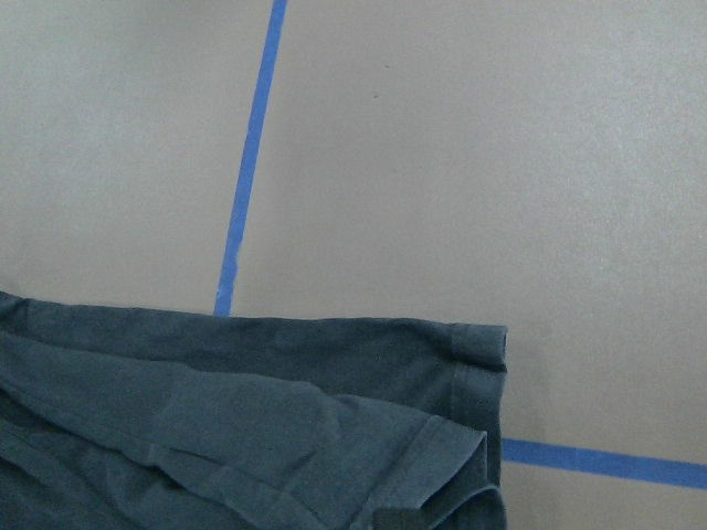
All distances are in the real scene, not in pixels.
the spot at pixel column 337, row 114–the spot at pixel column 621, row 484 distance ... 236 mm
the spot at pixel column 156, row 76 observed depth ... 344 mm
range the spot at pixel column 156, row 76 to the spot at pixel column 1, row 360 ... 201 mm
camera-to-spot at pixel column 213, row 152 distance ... 315 mm
